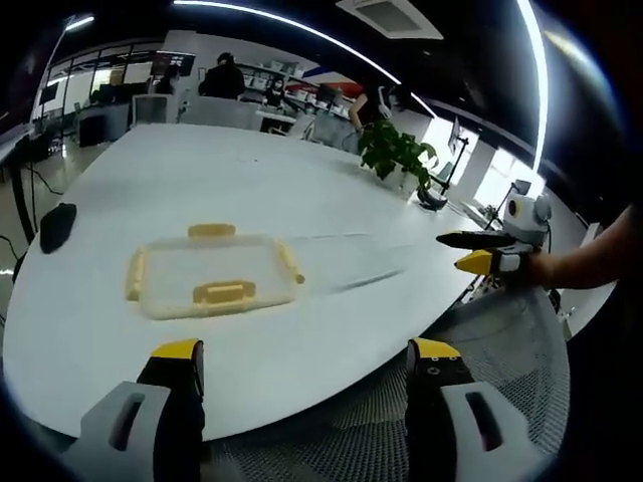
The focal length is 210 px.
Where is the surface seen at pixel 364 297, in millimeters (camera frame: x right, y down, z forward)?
(65, 72, 274)

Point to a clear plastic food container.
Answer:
(214,276)

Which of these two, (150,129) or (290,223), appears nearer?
(290,223)

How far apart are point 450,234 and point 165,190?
1.671 ft

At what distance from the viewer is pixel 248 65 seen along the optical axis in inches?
153.63

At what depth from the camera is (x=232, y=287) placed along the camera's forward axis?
18.3 cm

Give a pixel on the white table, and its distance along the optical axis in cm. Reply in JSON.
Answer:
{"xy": [251, 181], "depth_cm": 46.0}

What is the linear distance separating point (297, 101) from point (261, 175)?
533.0 centimetres

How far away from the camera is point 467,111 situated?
359.7 cm

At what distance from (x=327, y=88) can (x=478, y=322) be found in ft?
17.671

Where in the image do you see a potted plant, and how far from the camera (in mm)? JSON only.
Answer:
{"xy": [397, 151], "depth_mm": 797}

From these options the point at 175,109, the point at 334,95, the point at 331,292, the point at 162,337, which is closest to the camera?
the point at 162,337

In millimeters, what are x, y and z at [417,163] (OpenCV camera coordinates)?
(446, -352, 809)

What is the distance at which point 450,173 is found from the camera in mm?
2080

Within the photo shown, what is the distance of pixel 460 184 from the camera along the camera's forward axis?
471.9 cm

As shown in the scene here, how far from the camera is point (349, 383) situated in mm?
169

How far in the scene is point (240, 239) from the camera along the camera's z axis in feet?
0.932

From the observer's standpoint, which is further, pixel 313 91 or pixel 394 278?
pixel 313 91

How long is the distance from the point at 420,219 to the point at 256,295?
663mm

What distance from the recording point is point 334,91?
4.101m
